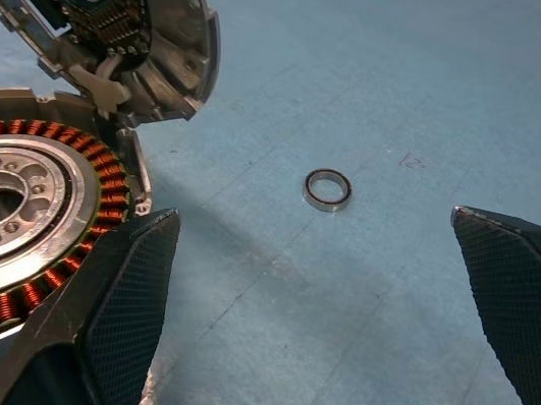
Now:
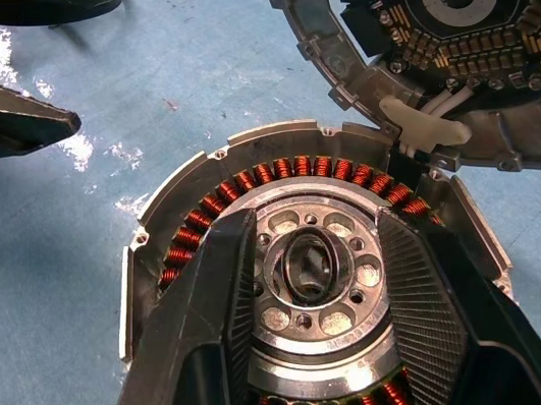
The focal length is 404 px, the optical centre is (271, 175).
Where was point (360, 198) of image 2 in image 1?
[55, 151]
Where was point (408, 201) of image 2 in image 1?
[100, 154]
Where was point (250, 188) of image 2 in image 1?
out of view
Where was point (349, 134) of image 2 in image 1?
[62, 102]
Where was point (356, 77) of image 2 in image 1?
[51, 48]
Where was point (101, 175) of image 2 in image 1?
out of view
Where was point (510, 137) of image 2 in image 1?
[148, 92]
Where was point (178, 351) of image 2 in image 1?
on the gripper
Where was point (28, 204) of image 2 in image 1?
out of view
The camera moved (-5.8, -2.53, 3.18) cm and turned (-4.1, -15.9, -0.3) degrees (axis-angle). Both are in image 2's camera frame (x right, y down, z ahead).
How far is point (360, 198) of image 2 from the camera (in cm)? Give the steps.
Match in image 1: (55, 151)
Lens distortion: small
Without the rotation = (55, 151) rotated by (4.1, 15.9, 0.3) degrees = (183, 125)
Shift in x = 183 - 360 = -177 px
Pixels from centre = 183 - 271 = -88 px
Depth = (focal length · move right - pixels from centre · move ahead) / shift = (404 · (-5.8) - (-88) · 3.18) / (-177) = (-2343.2 - (-279.84)) / (-177) = -2063.36 / (-177) = 11.7 cm
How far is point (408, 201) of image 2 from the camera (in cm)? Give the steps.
Match in image 1: (100, 154)
Lens distortion: small
Without the rotation = (100, 154) rotated by (4.1, 15.9, 0.3) degrees = (221, 127)
Shift in x = 221 - 408 = -187 px
Pixels from centre = 221 - 271 = -50 px
Depth = (focal length · move right - pixels from centre · move ahead) / shift = (404 · (-5.8) - (-50) · 3.18) / (-187) = (-2343.2 - (-159)) / (-187) = -2184.2 / (-187) = 11.7 cm
